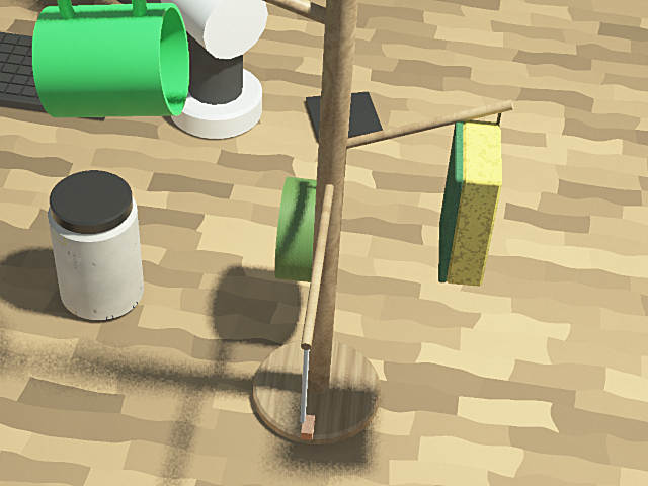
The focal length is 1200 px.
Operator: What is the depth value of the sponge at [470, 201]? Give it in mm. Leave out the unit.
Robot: 868
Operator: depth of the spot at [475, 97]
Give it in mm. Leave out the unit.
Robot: 1494
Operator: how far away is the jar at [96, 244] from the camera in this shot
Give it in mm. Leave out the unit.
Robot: 1125
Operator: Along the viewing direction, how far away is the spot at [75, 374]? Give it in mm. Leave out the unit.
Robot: 1156
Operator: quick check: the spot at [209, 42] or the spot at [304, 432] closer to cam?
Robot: spot at [304, 432]
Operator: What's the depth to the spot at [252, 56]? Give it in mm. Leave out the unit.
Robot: 1533
